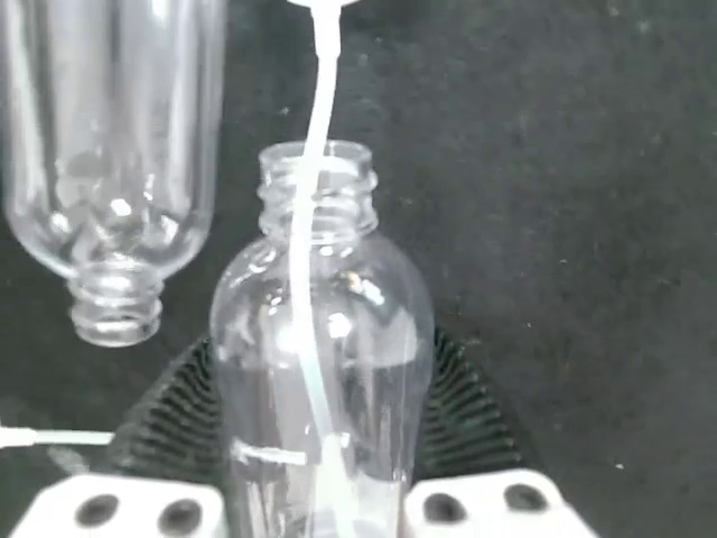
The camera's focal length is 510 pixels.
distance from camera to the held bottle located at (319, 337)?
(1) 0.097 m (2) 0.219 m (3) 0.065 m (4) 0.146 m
1
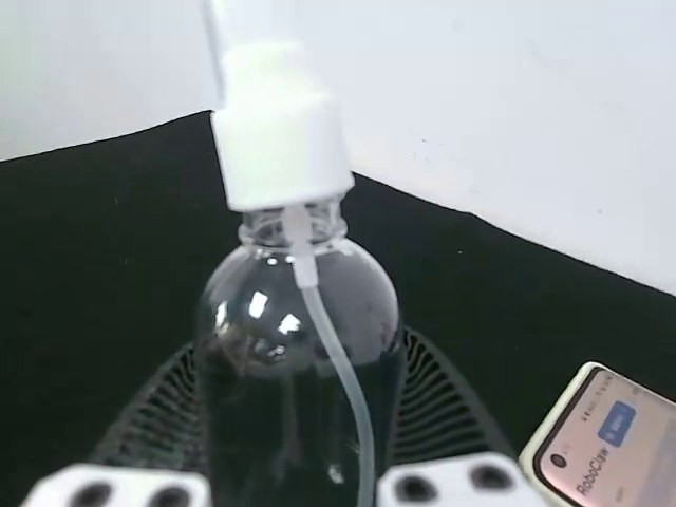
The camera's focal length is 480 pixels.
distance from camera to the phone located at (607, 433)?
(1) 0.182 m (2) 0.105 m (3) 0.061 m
1
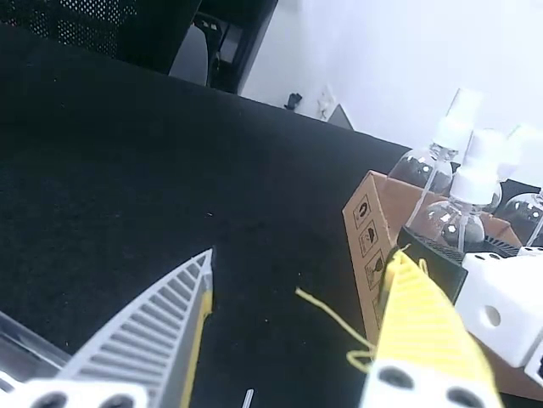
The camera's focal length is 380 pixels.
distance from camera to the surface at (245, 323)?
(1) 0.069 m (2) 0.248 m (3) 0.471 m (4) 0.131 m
2
